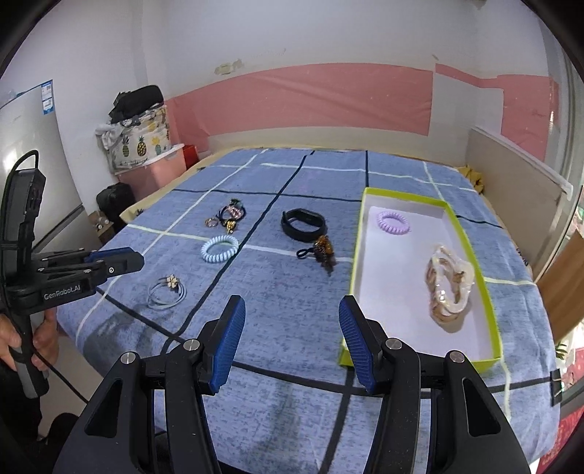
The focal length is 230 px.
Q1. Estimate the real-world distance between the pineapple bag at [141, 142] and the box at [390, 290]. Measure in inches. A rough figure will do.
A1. 61in

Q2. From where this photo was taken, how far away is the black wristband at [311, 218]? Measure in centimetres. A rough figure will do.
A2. 32cm

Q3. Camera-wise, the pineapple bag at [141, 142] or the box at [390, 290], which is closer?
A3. the box

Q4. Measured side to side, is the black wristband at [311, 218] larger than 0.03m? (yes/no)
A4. yes

